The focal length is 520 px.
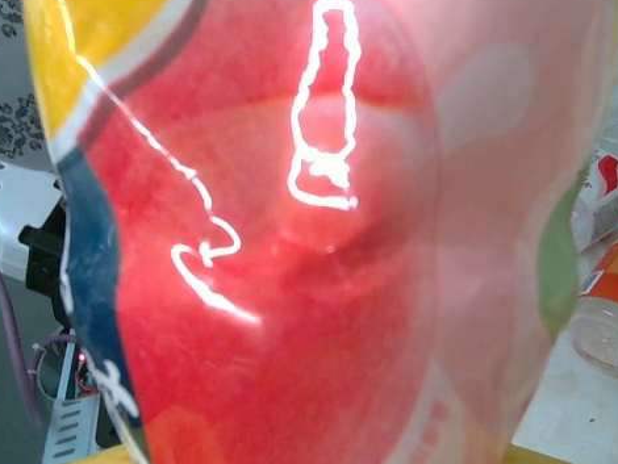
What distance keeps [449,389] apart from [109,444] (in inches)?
15.55

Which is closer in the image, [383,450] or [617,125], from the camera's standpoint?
[383,450]

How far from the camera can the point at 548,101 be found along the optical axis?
59 mm

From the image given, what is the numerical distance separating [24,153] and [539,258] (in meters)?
0.725

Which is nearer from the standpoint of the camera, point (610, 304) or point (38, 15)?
point (38, 15)

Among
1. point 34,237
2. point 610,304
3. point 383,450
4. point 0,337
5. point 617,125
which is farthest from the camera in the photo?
point 0,337

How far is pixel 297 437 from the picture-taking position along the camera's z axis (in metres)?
0.051

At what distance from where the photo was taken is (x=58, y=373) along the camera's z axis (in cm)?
45.3

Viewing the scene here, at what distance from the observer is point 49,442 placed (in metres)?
0.406

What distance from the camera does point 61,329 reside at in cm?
49.2

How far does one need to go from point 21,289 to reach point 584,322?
0.532m

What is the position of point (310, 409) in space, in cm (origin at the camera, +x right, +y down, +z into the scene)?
(0.0, 1.8, 5.2)

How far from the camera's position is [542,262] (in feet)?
0.202

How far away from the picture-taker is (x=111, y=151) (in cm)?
5.4

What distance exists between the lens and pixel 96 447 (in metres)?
0.389

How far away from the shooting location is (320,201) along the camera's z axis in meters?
0.052

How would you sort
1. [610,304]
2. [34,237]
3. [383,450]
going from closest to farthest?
1. [383,450]
2. [610,304]
3. [34,237]

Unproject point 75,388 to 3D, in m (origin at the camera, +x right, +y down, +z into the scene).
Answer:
(-0.200, 0.134, 0.438)

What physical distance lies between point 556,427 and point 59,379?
1.308 ft

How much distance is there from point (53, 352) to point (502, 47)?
505 millimetres

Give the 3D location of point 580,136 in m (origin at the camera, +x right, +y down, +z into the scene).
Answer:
(0.033, -0.012, 0.063)

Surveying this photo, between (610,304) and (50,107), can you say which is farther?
(610,304)
